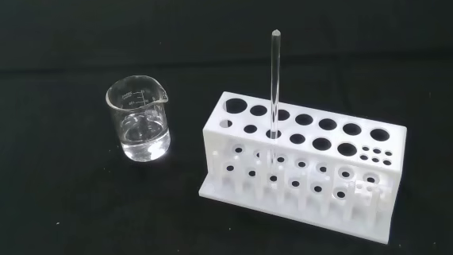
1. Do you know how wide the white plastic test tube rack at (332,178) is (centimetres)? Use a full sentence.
Side to side, the width of the white plastic test tube rack at (332,178) is about 13.0 centimeters.
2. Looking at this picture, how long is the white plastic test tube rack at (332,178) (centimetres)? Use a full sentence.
End to end, the white plastic test tube rack at (332,178) spans about 22.6 centimeters.
